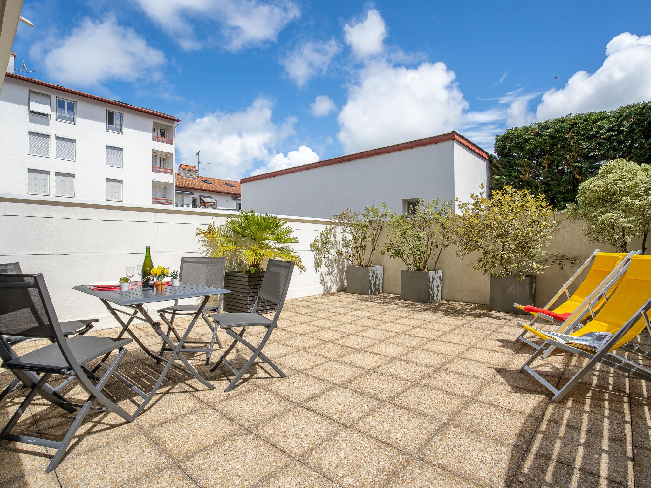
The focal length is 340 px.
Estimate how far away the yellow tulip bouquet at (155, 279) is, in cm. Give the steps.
Edge pixels: (143, 276), (167, 276)
True span ≈ 20.1 cm
Apparent span = 167 - 143 = 24 px
Depth = focal length · true span / apparent span = 340 · 20.1 / 24 = 284.8 cm
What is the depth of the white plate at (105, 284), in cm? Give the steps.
Edge pixels: (89, 285), (119, 284)
True span ≈ 26.8 cm
Apparent span = √((119 - 89)² + (285 - 284)²) = 30 px
Depth = focal length · true span / apparent span = 340 · 26.8 / 30 = 303.7 cm
